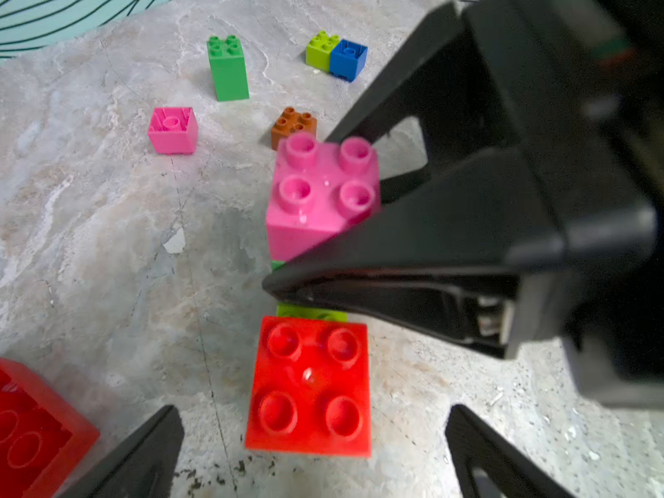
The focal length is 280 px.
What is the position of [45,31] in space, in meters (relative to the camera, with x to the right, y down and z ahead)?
(-0.348, -0.248, 0.321)

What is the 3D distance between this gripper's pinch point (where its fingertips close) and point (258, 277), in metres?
0.112

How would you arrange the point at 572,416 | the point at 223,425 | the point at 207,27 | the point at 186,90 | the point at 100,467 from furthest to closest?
the point at 207,27
the point at 186,90
the point at 572,416
the point at 223,425
the point at 100,467

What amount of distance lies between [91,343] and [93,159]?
0.514ft

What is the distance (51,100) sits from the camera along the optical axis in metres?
0.258

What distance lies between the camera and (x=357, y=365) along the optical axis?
0.083 m

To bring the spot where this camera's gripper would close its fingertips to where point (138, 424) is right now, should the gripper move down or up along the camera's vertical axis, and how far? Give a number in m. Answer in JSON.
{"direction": "down", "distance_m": 0.035}

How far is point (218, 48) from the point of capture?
25.8 cm

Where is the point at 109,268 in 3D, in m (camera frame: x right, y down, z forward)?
(-0.153, 0.013, 0.181)

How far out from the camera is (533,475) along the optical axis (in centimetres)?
6.6

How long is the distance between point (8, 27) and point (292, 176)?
0.467 metres

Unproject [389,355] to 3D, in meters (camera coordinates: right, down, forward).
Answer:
(0.034, 0.061, 0.173)

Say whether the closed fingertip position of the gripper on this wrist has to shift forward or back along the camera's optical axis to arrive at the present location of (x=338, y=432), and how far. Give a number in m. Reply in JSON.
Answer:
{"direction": "back", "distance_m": 0.019}

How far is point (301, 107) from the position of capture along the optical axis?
0.968 ft

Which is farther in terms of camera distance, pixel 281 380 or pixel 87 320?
pixel 87 320

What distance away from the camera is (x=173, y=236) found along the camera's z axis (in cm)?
19.9

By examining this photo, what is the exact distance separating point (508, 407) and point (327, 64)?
0.346m

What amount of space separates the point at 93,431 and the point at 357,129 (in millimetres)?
182

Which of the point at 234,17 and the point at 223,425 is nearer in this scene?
the point at 223,425

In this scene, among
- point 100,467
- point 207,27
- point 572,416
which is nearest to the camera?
point 100,467

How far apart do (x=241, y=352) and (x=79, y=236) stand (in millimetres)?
147

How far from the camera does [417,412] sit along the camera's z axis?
15.7cm

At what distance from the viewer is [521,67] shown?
6.4cm

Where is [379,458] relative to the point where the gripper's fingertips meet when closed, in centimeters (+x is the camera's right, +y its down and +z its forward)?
(3.0, 4.9, 5.0)

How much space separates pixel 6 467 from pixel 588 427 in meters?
0.299

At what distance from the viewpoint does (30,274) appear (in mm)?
172

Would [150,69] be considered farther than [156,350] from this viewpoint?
Yes
